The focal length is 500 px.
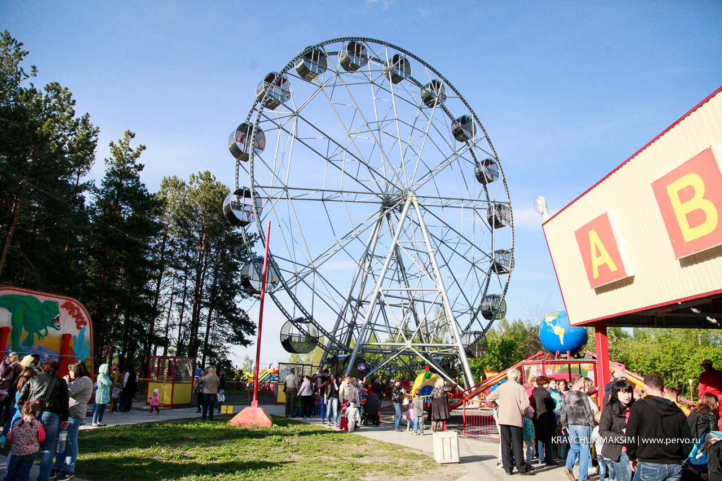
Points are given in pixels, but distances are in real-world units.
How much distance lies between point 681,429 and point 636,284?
601 cm

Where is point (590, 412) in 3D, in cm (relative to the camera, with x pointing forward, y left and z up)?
(747, -344, -258)

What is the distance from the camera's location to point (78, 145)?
1308 inches

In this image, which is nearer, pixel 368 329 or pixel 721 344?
pixel 368 329

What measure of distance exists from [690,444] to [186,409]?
1792 centimetres

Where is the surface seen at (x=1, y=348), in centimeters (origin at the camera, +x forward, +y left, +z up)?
(1355, 977, -294)

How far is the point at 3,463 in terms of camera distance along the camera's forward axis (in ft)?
24.0

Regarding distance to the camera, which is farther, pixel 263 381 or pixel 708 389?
pixel 263 381

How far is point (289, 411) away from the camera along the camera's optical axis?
1680cm

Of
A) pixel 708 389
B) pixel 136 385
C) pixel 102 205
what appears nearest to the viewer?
pixel 708 389

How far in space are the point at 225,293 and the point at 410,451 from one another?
33.4 m

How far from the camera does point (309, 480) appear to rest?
22.6 feet

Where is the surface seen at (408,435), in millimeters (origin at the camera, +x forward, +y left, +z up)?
(12945, -1238, -5054)

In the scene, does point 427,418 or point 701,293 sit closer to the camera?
point 701,293

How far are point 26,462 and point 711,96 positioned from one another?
10241 mm

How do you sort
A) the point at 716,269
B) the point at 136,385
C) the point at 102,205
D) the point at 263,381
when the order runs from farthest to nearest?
the point at 263,381 → the point at 102,205 → the point at 136,385 → the point at 716,269

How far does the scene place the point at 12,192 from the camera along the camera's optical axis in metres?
22.9

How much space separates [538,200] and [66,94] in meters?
31.8

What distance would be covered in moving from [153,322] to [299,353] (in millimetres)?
22104

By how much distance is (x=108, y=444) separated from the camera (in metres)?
9.48

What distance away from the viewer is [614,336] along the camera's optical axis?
5731cm

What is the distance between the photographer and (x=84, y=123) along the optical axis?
34656 mm

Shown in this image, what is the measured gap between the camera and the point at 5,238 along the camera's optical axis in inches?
954
